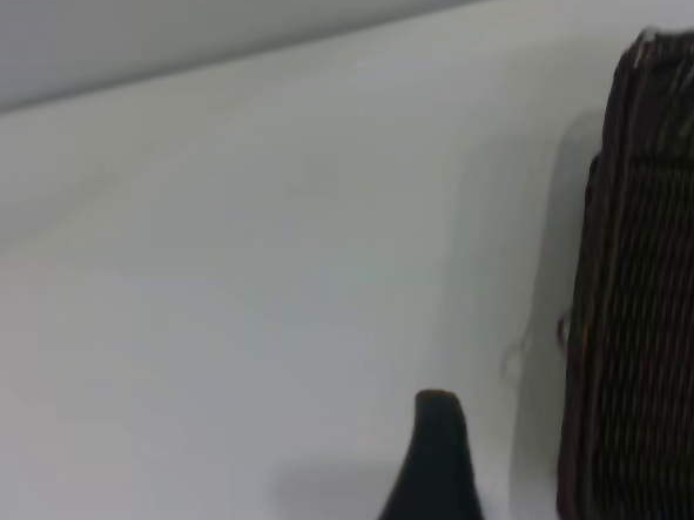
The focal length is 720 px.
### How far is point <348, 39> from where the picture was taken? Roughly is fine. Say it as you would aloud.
Fifty-seven centimetres

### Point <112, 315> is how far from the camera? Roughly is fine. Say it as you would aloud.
Fifty-one centimetres

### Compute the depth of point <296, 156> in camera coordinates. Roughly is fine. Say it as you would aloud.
Fifty-four centimetres

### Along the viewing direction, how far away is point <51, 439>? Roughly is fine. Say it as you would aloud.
Forty-eight centimetres

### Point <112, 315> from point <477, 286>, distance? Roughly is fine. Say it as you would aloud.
Twenty-six centimetres

